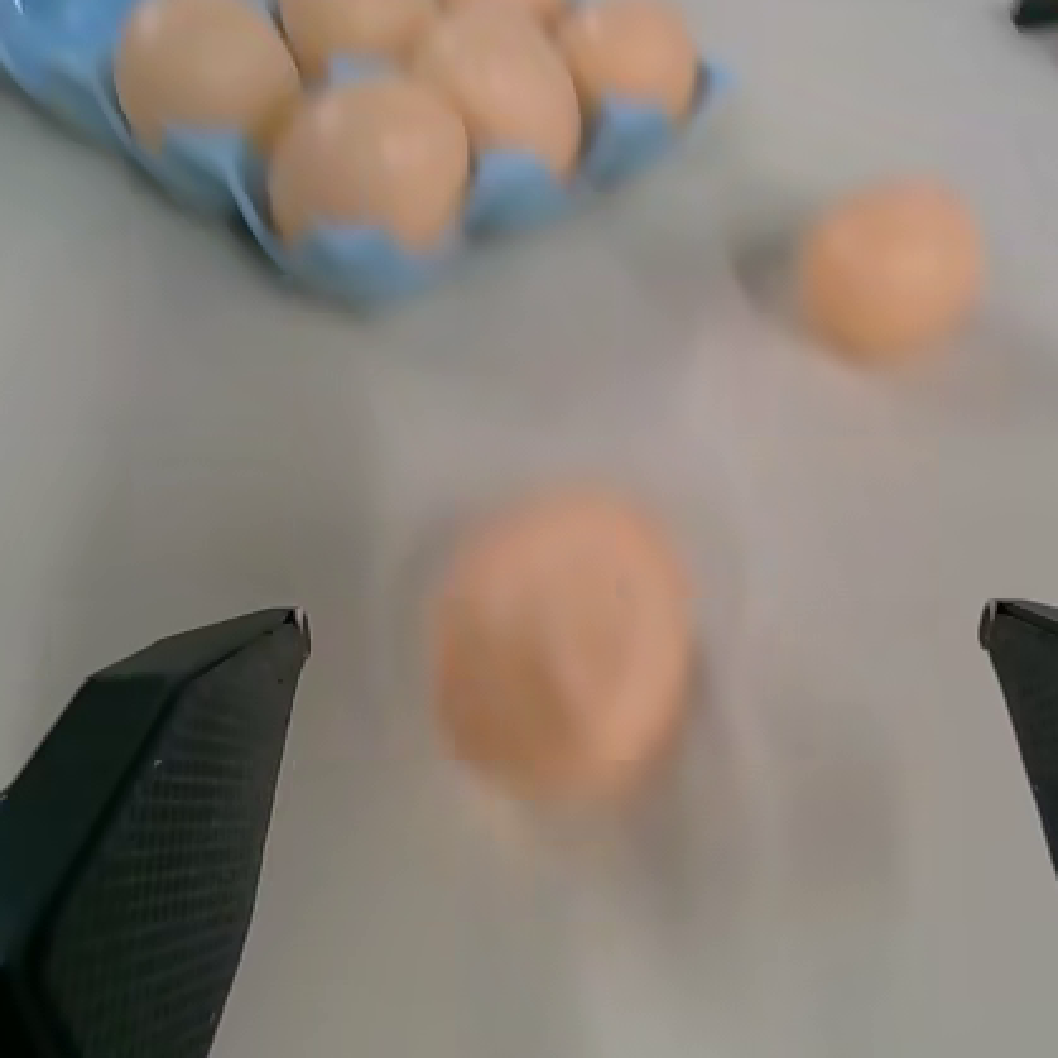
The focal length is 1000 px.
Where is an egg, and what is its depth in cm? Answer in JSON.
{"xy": [203, 64], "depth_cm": 21.7}
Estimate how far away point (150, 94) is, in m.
0.22
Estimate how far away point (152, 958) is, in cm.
6.6
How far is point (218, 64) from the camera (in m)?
0.22
